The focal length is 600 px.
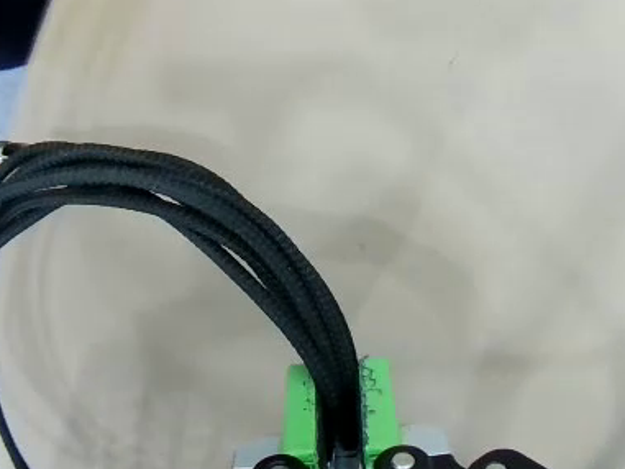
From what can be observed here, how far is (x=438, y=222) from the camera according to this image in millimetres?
219

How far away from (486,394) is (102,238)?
172 millimetres

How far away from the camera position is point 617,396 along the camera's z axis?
22.9 cm

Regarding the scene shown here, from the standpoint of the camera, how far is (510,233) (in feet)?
0.710

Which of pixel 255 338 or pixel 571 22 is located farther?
pixel 255 338

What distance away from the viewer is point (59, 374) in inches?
10.12

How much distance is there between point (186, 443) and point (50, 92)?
0.541 ft

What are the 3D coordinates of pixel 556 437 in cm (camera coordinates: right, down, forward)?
(10.7, 9.0, 23.7)

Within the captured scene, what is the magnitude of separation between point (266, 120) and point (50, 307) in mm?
130

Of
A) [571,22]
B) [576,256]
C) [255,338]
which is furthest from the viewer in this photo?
[255,338]

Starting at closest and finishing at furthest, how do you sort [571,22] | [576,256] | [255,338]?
1. [571,22]
2. [576,256]
3. [255,338]

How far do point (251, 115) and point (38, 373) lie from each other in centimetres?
16.0

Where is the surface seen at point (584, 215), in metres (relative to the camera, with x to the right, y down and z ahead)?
(0.104, -0.007, 0.211)

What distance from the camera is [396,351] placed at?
23.4cm

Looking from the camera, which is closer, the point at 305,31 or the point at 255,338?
the point at 305,31

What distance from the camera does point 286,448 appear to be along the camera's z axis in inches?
4.40

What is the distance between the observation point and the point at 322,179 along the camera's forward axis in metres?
0.219

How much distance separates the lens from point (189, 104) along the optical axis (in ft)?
0.713

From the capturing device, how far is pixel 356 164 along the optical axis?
0.216 metres

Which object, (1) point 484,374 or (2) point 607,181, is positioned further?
(1) point 484,374

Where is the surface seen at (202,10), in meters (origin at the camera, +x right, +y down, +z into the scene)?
(-0.041, -0.083, 0.207)

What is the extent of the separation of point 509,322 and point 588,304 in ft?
0.110

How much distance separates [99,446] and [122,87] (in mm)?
170
